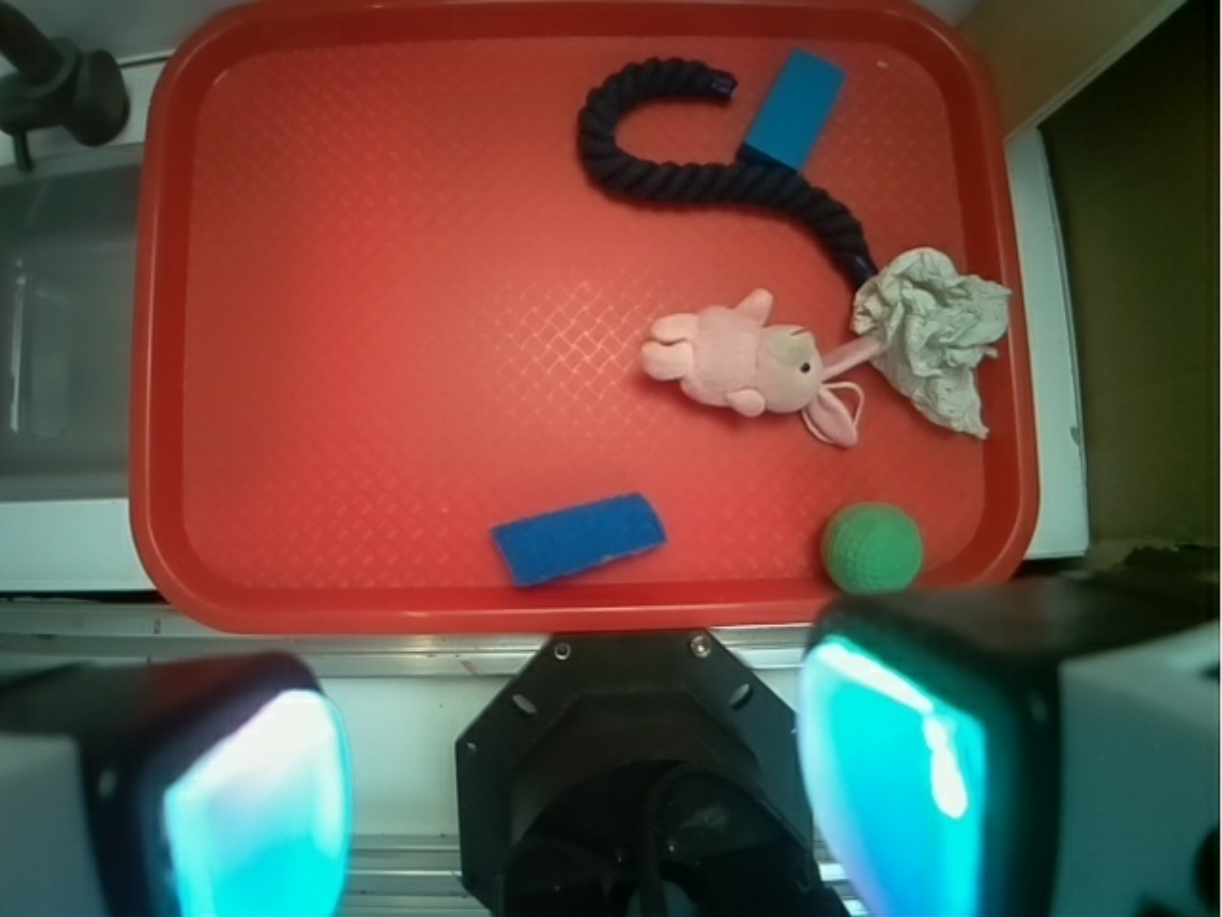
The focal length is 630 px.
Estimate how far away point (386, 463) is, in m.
0.282
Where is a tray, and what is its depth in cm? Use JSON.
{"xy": [382, 344], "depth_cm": 28.5}
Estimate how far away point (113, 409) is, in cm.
30.3
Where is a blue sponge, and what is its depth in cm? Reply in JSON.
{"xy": [795, 106], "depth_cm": 28.8}
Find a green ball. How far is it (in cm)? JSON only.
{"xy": [873, 545], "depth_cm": 25.1}
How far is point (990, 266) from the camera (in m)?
0.287
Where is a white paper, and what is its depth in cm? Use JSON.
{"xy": [936, 329], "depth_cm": 26.5}
